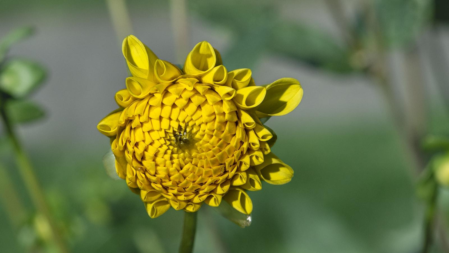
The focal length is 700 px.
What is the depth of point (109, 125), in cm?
22.8
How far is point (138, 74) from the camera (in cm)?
22.8
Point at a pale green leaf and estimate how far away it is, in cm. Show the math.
Position in the image: (23, 111)
Opposite edges: (6, 109), (45, 114)
Size in pixels = √((45 − 6)² + (114 − 109)²) = 39 px
True size ≈ 1.7 cm
Depth = focal length × true size ÷ size in pixels = 700 × 1.7 ÷ 39 = 30.5 cm
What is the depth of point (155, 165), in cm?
22.9
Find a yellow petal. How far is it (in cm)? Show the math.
Position in the image: (281, 97)
Opposite edges: (258, 115), (299, 83)
Size in pixels = √((299 − 258)² + (115 − 83)²) = 52 px
True size ≈ 1.8 cm
Depth = focal length × true size ÷ size in pixels = 700 × 1.8 ÷ 52 = 24.2 cm
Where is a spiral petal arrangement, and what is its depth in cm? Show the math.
Position in the image: (194, 130)
Opposite edges: (106, 116), (291, 168)
Size in pixels = √((291 − 106)² + (168 − 116)²) = 192 px
True size ≈ 6.3 cm
Depth = focal length × true size ÷ size in pixels = 700 × 6.3 ÷ 192 = 23.0 cm
